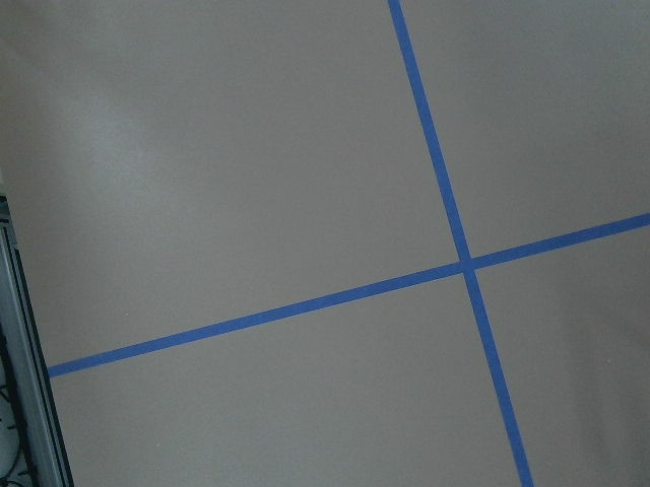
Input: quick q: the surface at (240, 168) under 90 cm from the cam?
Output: yes
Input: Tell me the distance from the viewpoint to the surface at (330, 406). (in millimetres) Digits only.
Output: 414
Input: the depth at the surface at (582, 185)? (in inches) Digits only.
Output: 15.7
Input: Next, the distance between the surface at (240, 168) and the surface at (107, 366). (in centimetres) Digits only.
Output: 21.9
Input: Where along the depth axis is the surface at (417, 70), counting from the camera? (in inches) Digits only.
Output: 16.3
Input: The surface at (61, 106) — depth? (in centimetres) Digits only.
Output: 44.6
